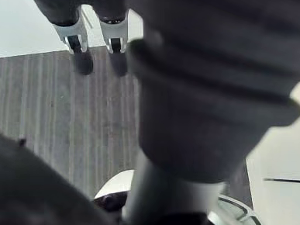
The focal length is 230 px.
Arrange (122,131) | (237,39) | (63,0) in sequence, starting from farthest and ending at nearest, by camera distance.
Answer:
1. (122,131)
2. (63,0)
3. (237,39)

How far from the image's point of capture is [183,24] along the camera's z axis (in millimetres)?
61

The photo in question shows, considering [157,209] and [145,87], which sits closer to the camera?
[145,87]

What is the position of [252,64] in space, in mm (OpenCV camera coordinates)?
(28, -13, 63)

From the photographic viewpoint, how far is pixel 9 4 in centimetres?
54.2

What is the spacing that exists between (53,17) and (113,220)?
97 mm

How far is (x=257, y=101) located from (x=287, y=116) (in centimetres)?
1.3

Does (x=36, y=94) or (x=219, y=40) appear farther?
(x=36, y=94)

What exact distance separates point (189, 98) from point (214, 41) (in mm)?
17

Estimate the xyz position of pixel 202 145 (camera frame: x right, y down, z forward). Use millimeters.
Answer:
(17, 10, 75)

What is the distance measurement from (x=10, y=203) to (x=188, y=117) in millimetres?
56

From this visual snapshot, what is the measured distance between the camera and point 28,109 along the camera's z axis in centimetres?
67.3

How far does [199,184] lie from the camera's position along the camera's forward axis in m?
0.09

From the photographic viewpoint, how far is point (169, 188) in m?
0.09

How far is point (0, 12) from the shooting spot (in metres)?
0.57

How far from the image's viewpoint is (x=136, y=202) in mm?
106

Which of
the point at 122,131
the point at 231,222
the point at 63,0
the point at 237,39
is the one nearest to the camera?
the point at 237,39

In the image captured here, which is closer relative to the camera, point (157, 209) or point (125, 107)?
point (157, 209)

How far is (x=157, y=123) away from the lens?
0.242 feet

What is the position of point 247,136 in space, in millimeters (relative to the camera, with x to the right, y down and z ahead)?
(30, 7, 74)

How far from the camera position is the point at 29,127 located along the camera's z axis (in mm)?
664

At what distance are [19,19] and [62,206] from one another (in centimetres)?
65.4

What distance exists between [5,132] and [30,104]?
0.328ft
